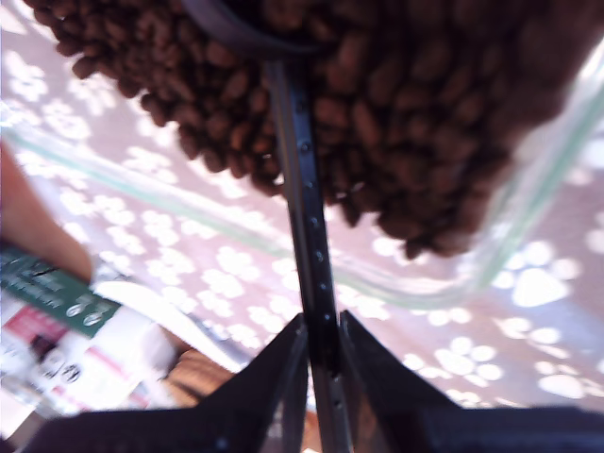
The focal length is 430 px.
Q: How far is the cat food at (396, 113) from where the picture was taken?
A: 9.4 centimeters
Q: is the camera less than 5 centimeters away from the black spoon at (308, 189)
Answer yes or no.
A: No
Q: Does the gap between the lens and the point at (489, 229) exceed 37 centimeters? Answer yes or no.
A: No
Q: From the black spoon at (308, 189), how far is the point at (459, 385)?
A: 21.4 centimeters
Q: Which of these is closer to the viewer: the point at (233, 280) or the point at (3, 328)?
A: The point at (233, 280)
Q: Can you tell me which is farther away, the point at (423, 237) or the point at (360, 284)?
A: The point at (360, 284)
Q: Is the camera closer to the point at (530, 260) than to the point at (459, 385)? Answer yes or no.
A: Yes
